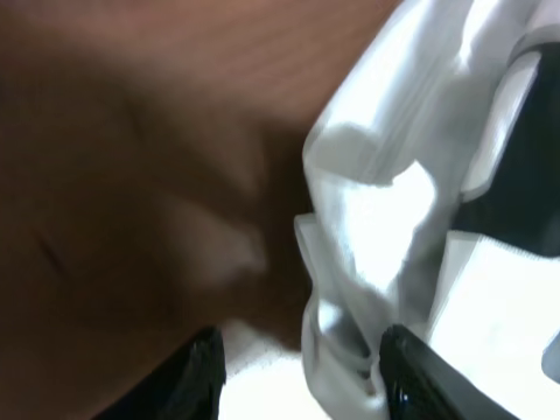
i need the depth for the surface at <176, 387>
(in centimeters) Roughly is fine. Roughly 6cm from the viewpoint.
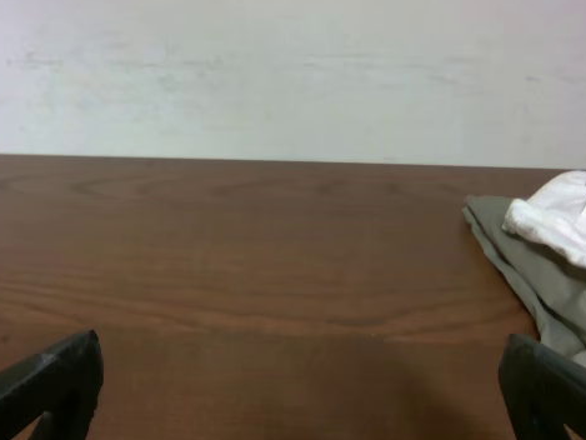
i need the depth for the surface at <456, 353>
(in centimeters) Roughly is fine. Roughly 31cm from the viewpoint.
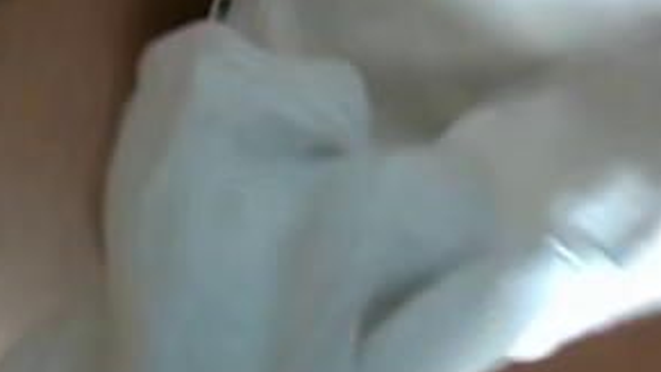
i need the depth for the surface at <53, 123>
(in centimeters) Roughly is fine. Roughly 27cm from the viewpoint.
